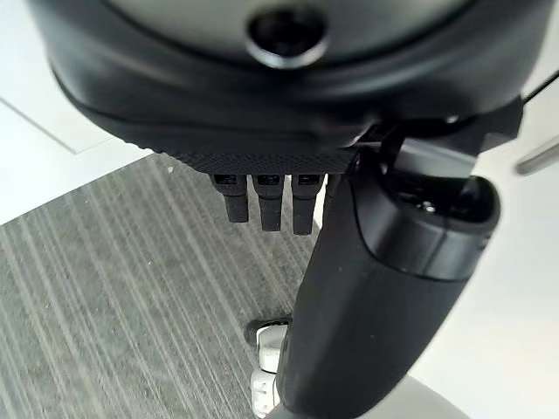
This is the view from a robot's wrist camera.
The distance from the camera to the point at (365, 381) comes out to 82 mm.
The camera depth at the point at (211, 209) is 588 mm.
As the crow flies, the point at (167, 389) to the point at (344, 199) is 616 mm.
